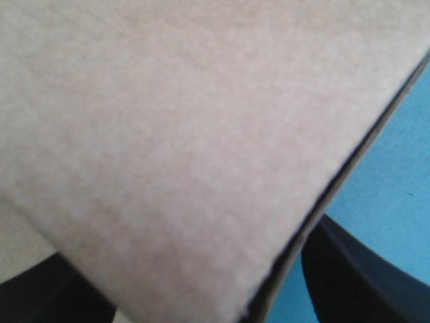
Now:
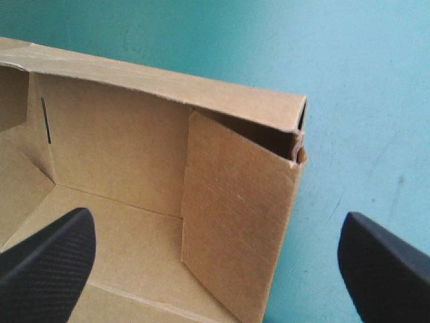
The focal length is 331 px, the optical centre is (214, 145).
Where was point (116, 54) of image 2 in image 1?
out of view
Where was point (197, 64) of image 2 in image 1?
out of view
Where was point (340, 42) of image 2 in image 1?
out of view
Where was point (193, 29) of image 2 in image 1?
out of view
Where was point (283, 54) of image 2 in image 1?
out of view
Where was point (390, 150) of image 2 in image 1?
out of view
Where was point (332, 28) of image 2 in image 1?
out of view
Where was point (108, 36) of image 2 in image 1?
out of view
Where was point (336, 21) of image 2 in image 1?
out of view
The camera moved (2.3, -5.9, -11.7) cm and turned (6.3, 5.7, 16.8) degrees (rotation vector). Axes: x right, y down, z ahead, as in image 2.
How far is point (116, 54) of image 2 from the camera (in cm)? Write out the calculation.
Same point in image 1: out of view, so can't triangulate
Depth by eye ≈ 46.0 cm
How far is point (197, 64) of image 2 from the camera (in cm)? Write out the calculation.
Same point in image 1: out of view, so can't triangulate
Depth by eye ≈ 43.9 cm
